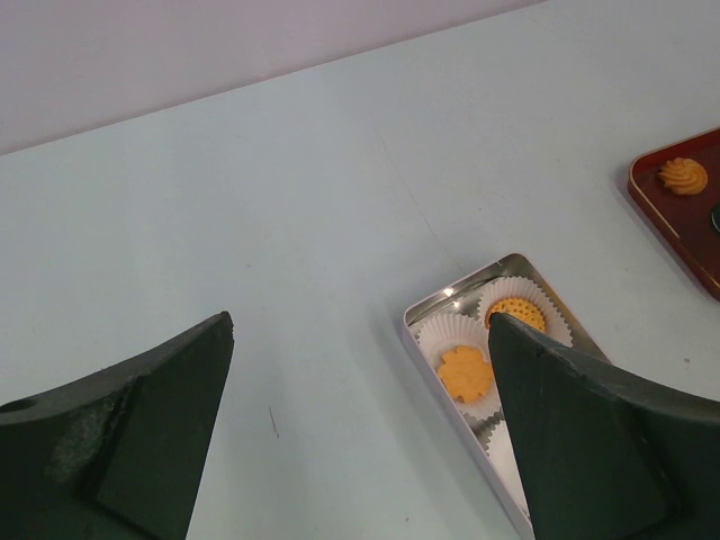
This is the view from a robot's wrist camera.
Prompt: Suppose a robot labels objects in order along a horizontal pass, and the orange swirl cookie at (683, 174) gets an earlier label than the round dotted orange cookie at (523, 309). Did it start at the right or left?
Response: Right

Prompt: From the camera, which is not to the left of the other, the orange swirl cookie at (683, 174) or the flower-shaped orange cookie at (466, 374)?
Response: The orange swirl cookie

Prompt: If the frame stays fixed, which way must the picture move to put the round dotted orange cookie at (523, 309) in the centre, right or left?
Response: Left

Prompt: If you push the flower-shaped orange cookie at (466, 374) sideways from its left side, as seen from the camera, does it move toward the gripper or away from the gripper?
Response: Away from the gripper

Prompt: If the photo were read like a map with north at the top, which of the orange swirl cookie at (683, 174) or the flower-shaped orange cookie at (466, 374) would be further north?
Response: The orange swirl cookie

